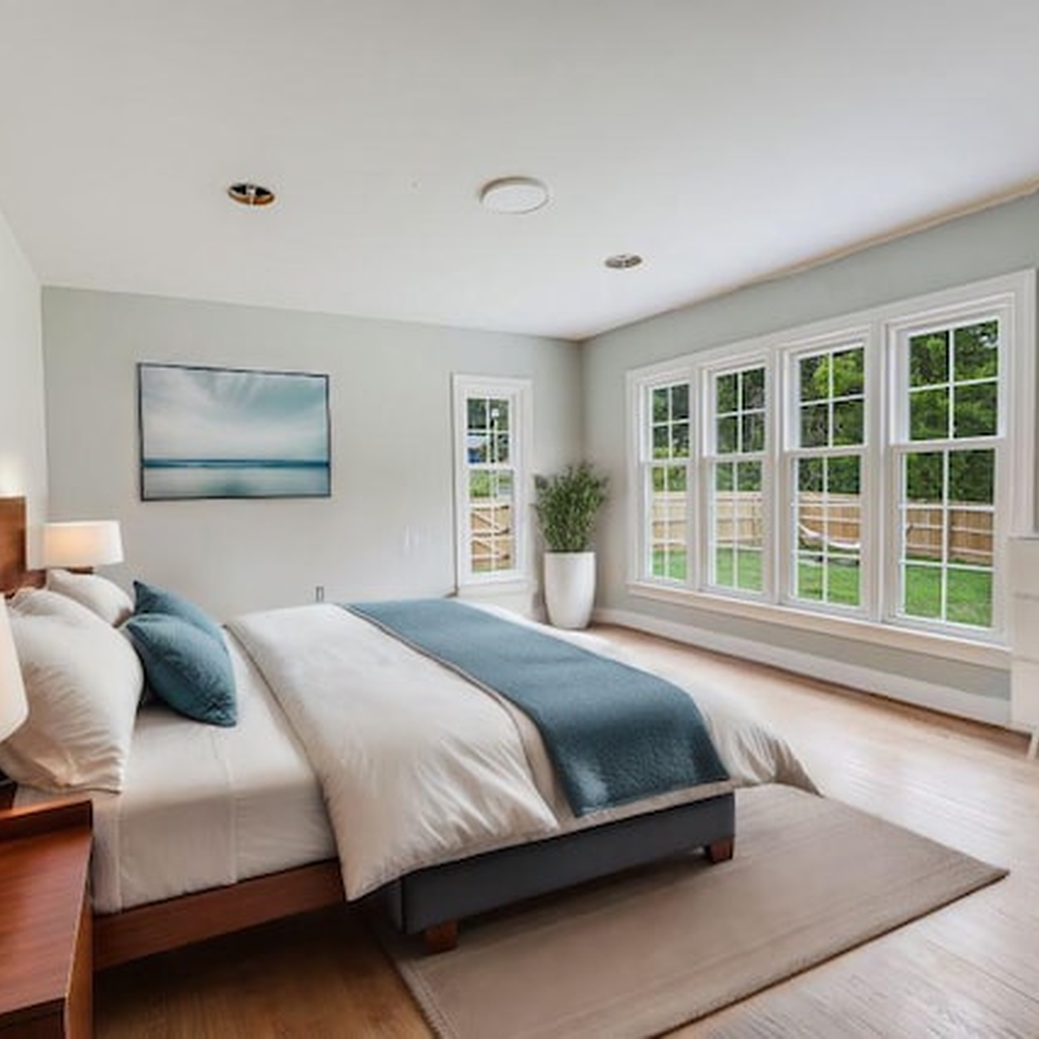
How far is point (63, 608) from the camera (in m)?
2.076
